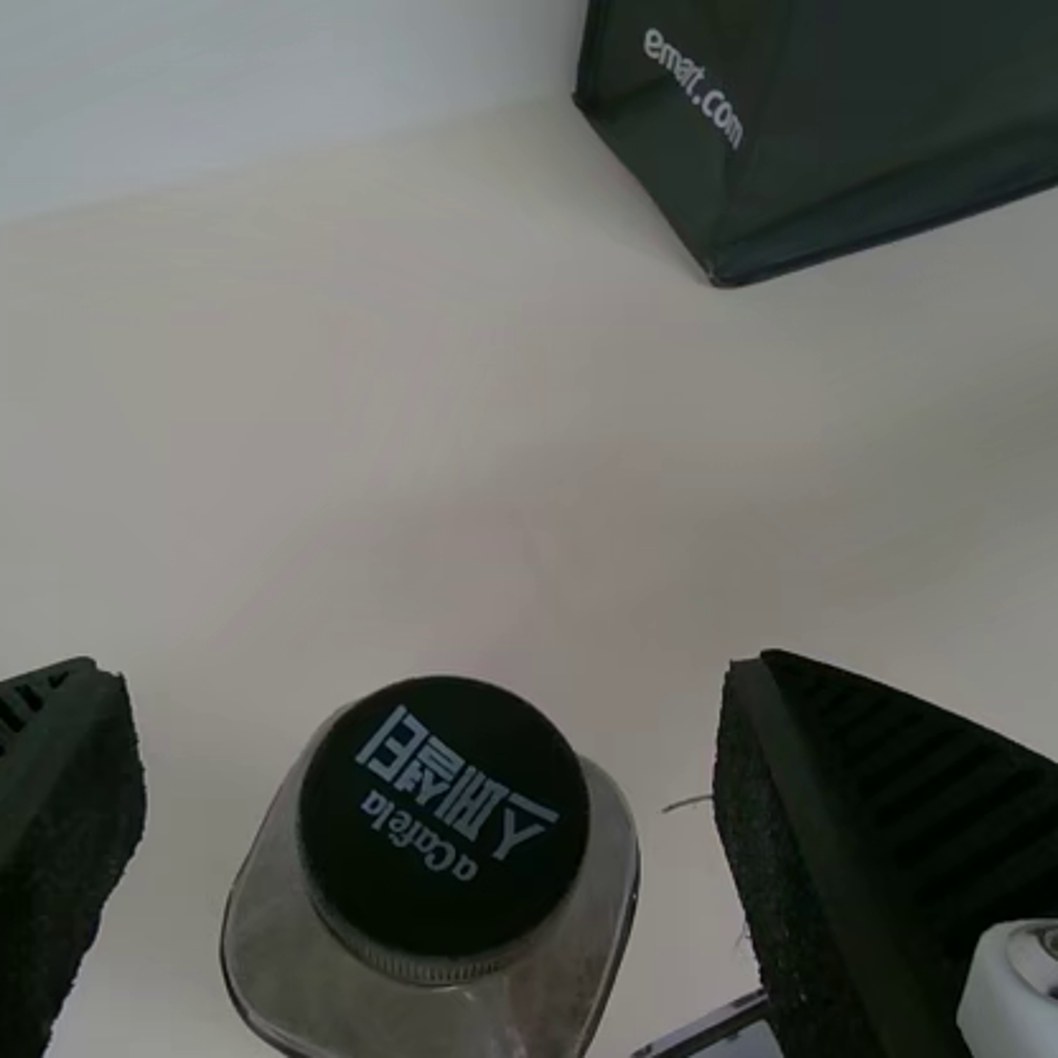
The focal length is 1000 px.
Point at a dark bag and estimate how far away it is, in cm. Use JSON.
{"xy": [797, 133], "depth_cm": 35.9}
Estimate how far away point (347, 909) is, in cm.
12.5
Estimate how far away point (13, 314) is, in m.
0.372
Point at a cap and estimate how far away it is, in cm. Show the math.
Pixel: (441, 799)
Endpoints: (333, 930), (545, 718)
Size in pixels = √((545 - 333)² + (930 - 718)²) = 300 px
Physical size ≈ 3.9 cm
Distance from the camera = focal length × physical size / size in pixels = 1000 × 3.9 / 300 = 13.0 cm
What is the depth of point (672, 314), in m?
0.396
